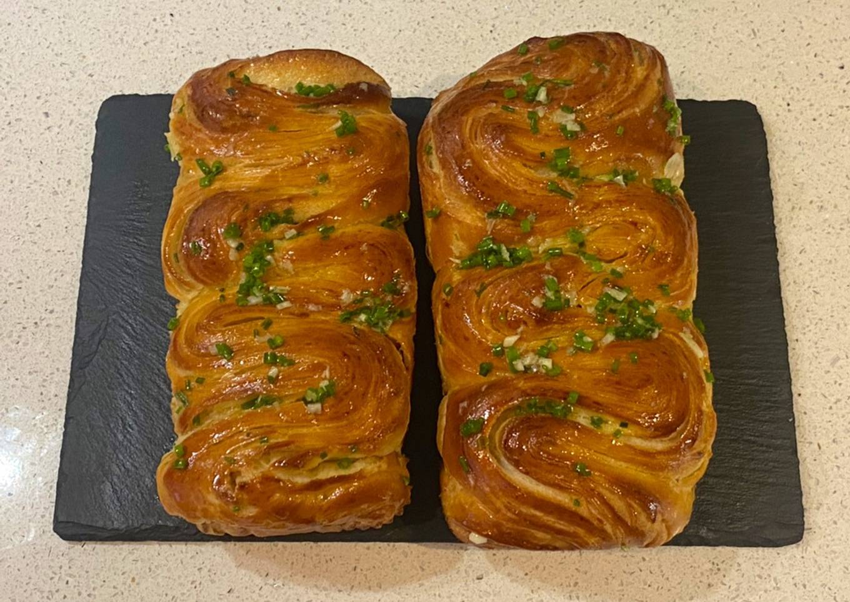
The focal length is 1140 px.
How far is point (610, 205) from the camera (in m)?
0.498
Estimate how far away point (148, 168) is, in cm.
58.8
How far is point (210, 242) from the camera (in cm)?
49.7
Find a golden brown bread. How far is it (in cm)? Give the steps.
Position in the image: (567, 301)
Edges: (554, 37), (575, 547)
Apparent size = √((575 − 554)² + (547 − 37)²) = 510 px
Actual size ≈ 22.0 cm
Depth = focal length × actual size ÷ apparent size = 1140 × 22.0 ÷ 510 = 49.2 cm
